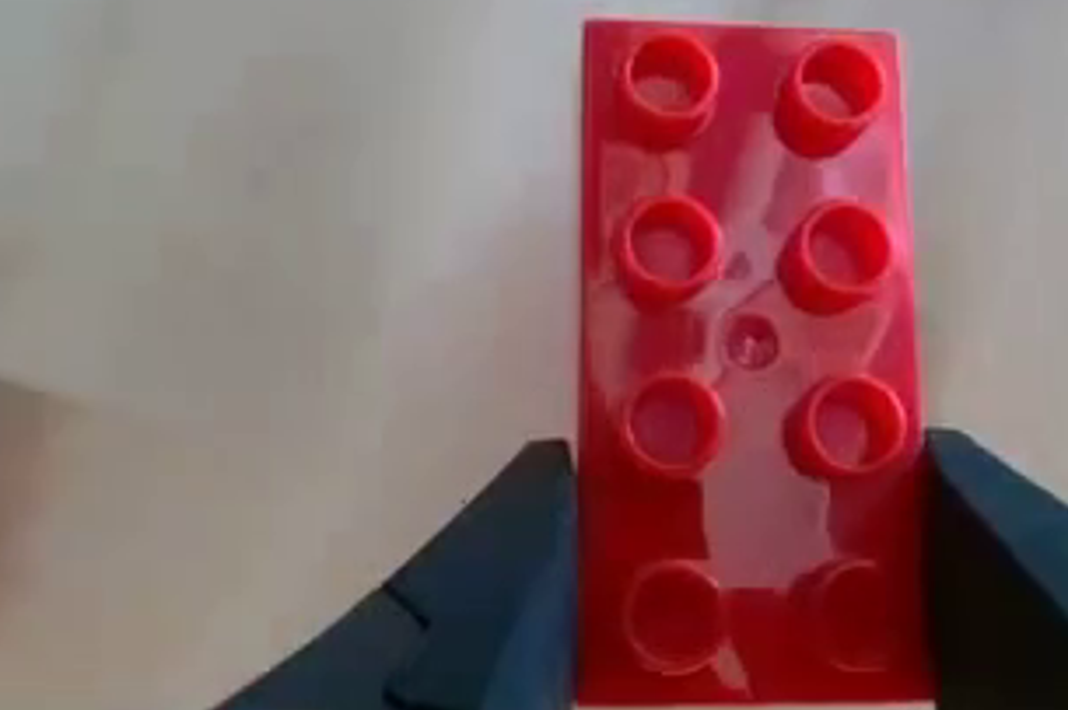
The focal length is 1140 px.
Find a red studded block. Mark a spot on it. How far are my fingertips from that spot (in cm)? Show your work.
Where the fingertips would meet: at (737, 490), depth ≈ 10.9 cm
Red studded block: at (751, 288), depth ≈ 10.2 cm
Ahead = object depth − fingertip depth = 10.2 − 10.9 = -0.7 cm
Right of the fingertips ≈ 0.1 cm
Down from the fingertips ≈ -1.9 cm
Distance = √(ahead² + right² + down²) = √((-0.7)² + 0.1² + (-1.9)²) = 2.0 cm
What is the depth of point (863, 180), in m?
0.10
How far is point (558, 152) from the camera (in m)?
0.16
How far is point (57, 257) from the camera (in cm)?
14.1
